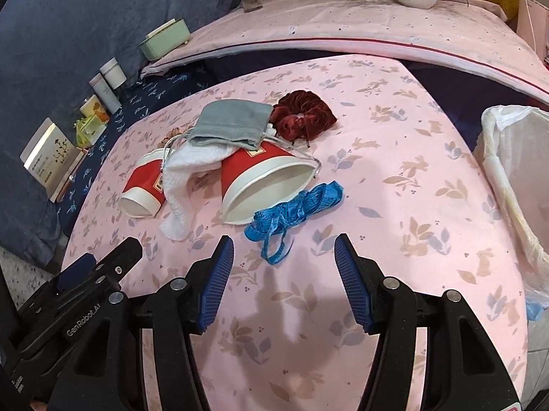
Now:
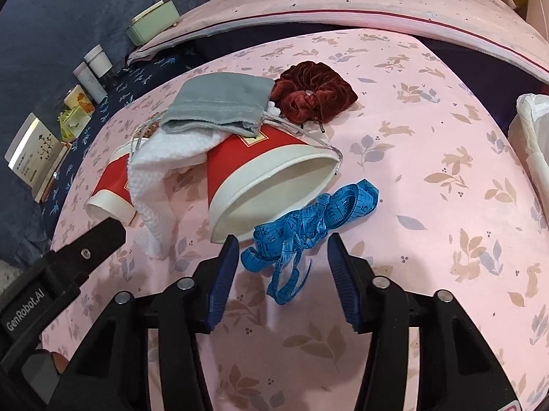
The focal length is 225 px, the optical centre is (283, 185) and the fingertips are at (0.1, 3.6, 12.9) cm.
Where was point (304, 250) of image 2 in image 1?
[288, 229]
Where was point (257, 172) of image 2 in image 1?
[257, 174]
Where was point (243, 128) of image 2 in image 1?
[248, 144]
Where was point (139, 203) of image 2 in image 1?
[170, 196]
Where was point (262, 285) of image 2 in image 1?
[259, 254]
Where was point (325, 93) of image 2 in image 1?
[310, 117]
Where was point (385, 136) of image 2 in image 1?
[356, 149]
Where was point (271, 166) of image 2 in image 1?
[266, 169]
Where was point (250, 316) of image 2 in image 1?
[248, 278]
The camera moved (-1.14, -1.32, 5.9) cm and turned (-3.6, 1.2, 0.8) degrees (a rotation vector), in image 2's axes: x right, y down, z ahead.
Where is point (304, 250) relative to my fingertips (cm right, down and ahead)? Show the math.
In image 1: (288, 229)
Lens distortion: small
Without the rotation = (288, 229) rotated by (3.6, -1.2, -0.8) degrees = (284, 214)
Parallax in y = 214 - 250 = -36 px
Pixels from centre = 214 - 185 = 29 px
Depth = (focal length * move down - pixels from centre * move ahead) / parallax = (225 * (-1.32) - 29 * 5.9) / (-36) = (-297 - 171.1) / (-36) = -468.1 / (-36) = 13.0 cm
Right of the camera = (x - centre x) * depth / focal length = (304 - 283) * 13.0 / 225 = 1.2 cm
Down from the camera = (y - centre y) * depth / focal length = (250 - 185) * 13.0 / 225 = 3.8 cm
Offset = (right, down, depth) - fingertips = (1.2, 3.8, 13.0) - (0.1, 3.6, 12.9) = (1.1, 0.2, 0.1) cm
Between the fingers? yes
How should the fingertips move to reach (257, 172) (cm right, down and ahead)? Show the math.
In image 1: (257, 174)
Lens distortion: small
Without the rotation = (257, 174) rotated by (3.6, -1.2, -0.8) degrees = (252, 160)
Parallax in y = 160 - 172 = -12 px
Pixels from centre = 160 - 185 = -25 px
Depth = (focal length * move down - pixels from centre * move ahead) / parallax = (225 * (-1.32) - (-25) * 5.9) / (-12) = (-297 - (-147.5)) / (-12) = -149.5 / (-12) = 12.5 cm
Right of the camera = (x - centre x) * depth / focal length = (257 - 283) * 12.5 / 225 = -1.4 cm
Down from the camera = (y - centre y) * depth / focal length = (172 - 185) * 12.5 / 225 = -0.7 cm
Offset = (right, down, depth) - fingertips = (-1.4, -0.7, 12.5) - (0.1, 3.6, 12.9) = (-1.5, -4.3, -0.4) cm
Between the fingers? no
